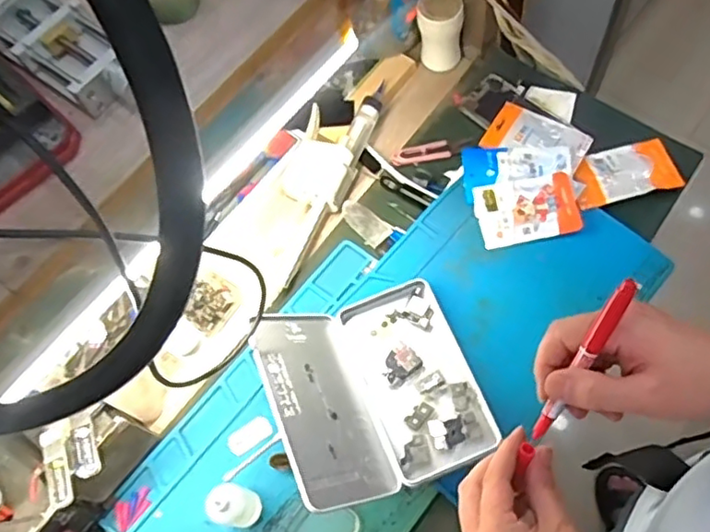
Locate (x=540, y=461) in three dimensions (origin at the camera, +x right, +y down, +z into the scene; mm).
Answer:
(126, 132, 402)

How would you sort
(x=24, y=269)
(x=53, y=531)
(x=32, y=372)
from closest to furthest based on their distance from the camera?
(x=32, y=372) < (x=24, y=269) < (x=53, y=531)

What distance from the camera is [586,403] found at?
343 mm

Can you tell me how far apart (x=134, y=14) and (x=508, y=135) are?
0.59 m

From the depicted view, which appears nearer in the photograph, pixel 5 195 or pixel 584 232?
pixel 5 195

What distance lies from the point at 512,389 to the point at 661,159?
32.9 centimetres

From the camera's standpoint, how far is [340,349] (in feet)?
2.07

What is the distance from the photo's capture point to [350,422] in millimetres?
578

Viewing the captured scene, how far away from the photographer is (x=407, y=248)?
0.68m

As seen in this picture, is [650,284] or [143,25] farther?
[650,284]

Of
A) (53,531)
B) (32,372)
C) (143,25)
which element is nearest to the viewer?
(143,25)

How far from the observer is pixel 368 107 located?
0.73 metres

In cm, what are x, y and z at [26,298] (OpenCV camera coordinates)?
(-18.9, 2.0, 38.2)

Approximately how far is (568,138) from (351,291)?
311 mm

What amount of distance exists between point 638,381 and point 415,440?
0.28 metres

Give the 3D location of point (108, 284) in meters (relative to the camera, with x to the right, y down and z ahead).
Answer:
(-0.138, 0.011, 0.368)

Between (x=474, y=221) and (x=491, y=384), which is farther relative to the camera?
(x=474, y=221)

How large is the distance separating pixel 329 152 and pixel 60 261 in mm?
374

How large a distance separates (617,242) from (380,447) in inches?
13.20

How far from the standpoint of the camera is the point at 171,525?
599 mm

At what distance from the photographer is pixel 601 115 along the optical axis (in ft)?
2.39

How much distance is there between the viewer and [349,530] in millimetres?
578

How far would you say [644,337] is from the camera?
34.5 centimetres
